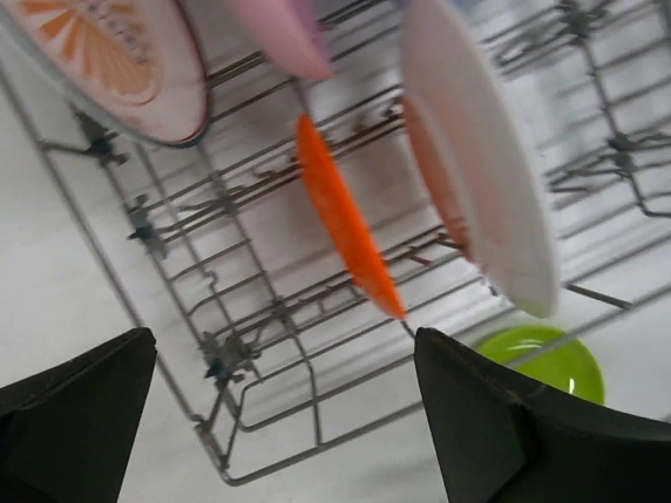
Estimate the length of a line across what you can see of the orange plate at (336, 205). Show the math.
Actual span ≈ 12.2 cm
Edges: (297, 129), (392, 315)
Span in the image = √((392 - 297)² + (315 - 129)²) = 209 px
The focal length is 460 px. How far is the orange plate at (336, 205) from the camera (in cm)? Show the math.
Distance from the camera = focal length × actual span / span in the image = 460 × 12.2 / 209 = 26.9 cm
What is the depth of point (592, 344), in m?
0.433
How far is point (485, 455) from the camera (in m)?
0.093
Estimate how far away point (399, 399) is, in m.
0.442
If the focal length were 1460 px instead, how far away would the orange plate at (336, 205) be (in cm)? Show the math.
Distance from the camera = focal length × actual span / span in the image = 1460 × 12.2 / 209 = 85.2 cm
